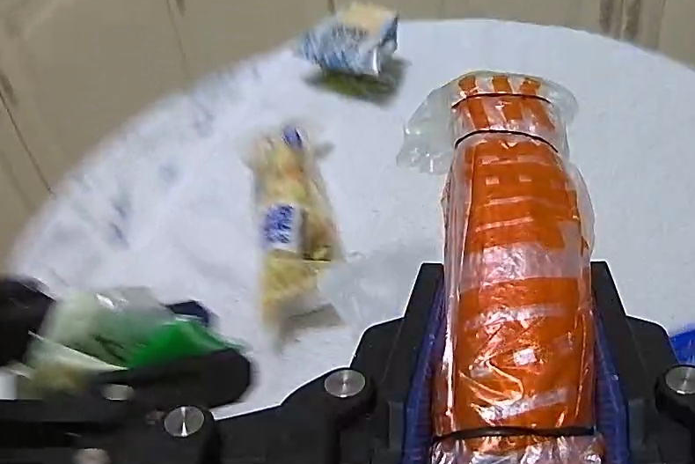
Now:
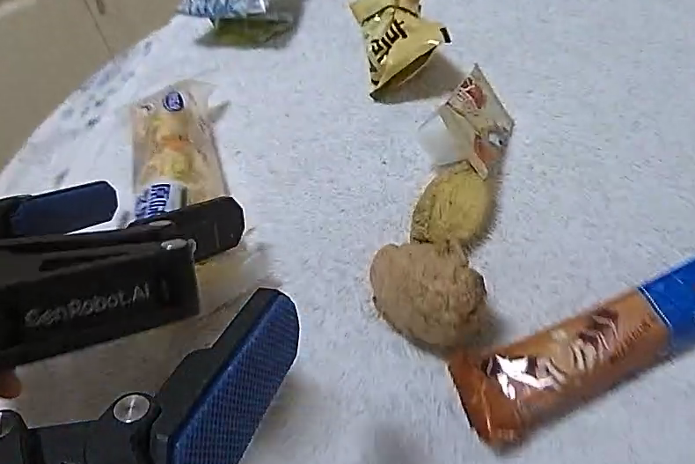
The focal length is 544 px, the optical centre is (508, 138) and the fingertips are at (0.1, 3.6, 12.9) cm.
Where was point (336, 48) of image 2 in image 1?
[432, 117]
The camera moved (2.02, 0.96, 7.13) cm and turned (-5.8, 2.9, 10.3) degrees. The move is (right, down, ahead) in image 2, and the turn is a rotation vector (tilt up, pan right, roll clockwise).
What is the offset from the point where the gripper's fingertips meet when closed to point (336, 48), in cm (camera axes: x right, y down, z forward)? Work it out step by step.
Same point in image 1: (432, 117)
Lens distortion: too large to triangulate
Depth by eye ~ 28.4 cm
Right of the camera ~ -9.4 cm
Down from the camera ~ -4.9 cm
From the fingertips = (right, down, depth) - fingertips = (-9.4, -4.9, 28.4) - (0.1, 3.6, 12.9) = (-9.5, -8.5, 15.5) cm
Between the fingers? no
